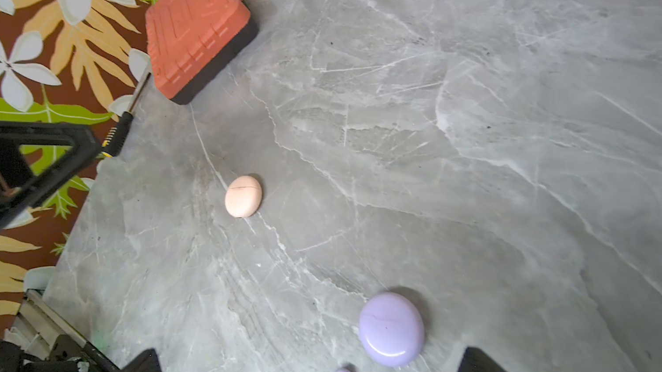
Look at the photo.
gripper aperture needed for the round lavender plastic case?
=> About 48 millimetres, judging by the image.
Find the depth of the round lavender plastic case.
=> About 224 millimetres.
